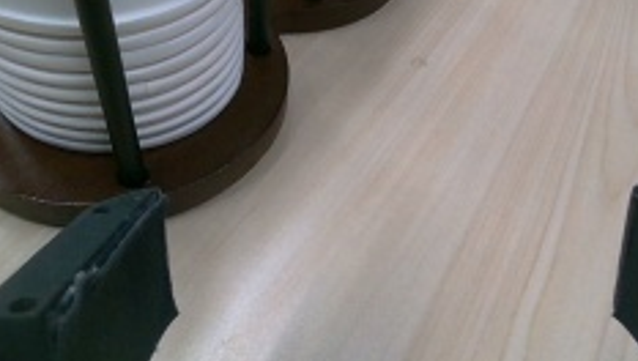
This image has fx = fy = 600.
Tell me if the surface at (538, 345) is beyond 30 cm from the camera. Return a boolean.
False

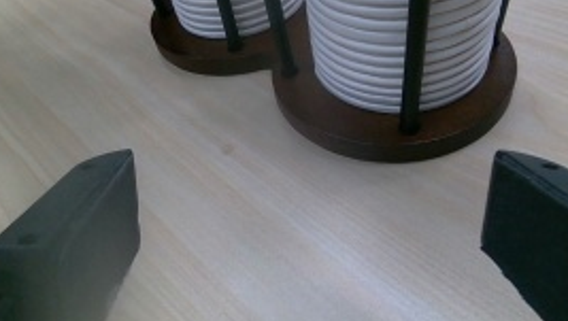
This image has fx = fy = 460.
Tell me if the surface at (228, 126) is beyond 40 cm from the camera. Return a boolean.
False

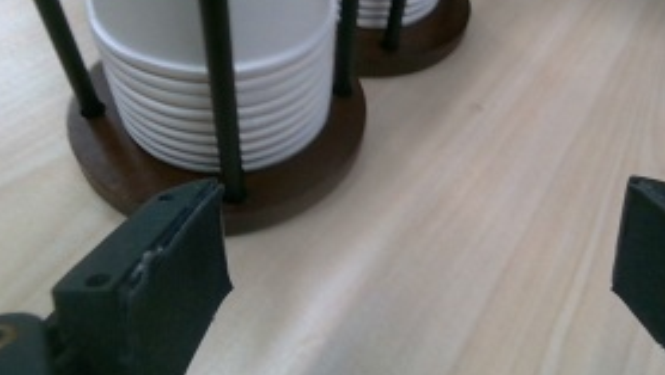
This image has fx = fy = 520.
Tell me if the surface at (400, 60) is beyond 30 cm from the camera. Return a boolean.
False

